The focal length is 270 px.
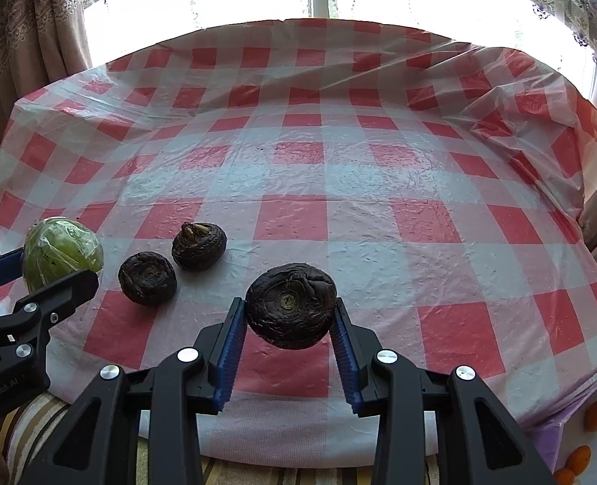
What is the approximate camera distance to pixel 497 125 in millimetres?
308

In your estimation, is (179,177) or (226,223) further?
(179,177)

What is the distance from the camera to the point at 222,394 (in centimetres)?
6.9

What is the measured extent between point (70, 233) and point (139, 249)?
90mm

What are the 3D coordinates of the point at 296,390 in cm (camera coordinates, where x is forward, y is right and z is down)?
(12.4, 0.0, 7.8)

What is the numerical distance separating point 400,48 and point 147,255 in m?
0.572

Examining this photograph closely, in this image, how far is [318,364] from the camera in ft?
0.442

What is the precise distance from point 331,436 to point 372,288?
0.096 m

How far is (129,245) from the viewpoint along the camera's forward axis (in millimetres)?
202

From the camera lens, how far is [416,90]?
41.0cm

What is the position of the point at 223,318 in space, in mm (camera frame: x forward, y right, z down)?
(156, -46, 47)

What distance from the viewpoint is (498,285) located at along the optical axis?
159 mm

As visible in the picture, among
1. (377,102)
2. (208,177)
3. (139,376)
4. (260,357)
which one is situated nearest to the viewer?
(139,376)

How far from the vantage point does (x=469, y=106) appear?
0.345 metres

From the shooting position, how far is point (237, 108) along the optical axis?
433 mm

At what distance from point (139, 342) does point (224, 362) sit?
0.106m

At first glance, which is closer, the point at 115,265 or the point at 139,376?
the point at 139,376

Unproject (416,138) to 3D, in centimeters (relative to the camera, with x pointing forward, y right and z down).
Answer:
(32.6, 16.7, -14.4)

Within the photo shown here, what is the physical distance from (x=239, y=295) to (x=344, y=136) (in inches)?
9.92

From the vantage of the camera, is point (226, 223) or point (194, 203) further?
point (194, 203)

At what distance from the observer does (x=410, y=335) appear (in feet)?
0.467

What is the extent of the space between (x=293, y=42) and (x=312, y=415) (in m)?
0.596

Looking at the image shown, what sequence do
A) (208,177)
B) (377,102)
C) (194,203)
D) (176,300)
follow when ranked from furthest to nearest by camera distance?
(377,102)
(208,177)
(194,203)
(176,300)
